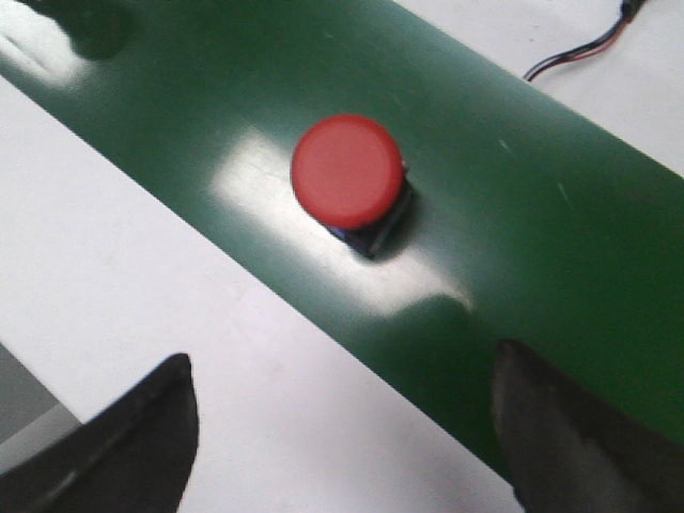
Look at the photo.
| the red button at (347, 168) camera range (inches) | 6.1 |
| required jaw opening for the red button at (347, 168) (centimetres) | 3.3 |
